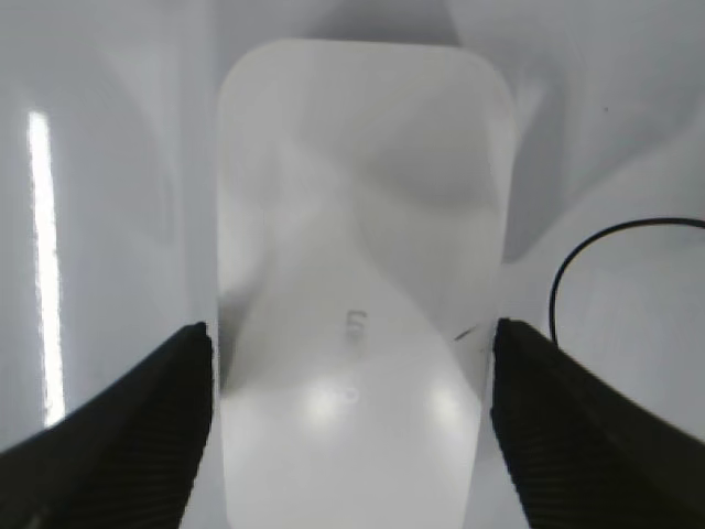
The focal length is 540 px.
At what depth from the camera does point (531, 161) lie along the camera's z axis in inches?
5.47

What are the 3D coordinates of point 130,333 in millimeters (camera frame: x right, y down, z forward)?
(-67, 26, 162)

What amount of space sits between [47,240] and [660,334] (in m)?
0.175

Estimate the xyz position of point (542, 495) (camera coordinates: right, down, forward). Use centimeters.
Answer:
(3.3, 4.4, 9.5)

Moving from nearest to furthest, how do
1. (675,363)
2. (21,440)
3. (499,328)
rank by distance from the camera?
(499,328) → (675,363) → (21,440)

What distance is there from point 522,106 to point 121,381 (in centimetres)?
10.8

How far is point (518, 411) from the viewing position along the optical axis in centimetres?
10.5

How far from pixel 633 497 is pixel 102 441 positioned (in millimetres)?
69

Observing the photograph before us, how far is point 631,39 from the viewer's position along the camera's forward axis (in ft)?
0.423

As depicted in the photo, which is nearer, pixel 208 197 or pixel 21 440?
pixel 208 197

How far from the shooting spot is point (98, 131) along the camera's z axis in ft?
0.465

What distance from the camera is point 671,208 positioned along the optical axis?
0.142 m

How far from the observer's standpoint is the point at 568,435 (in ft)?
0.277

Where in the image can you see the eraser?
(358, 243)

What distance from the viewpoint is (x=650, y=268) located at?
14.8cm

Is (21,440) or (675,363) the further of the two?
(21,440)

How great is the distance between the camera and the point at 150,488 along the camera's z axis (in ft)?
0.287

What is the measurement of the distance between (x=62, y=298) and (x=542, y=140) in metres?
0.141
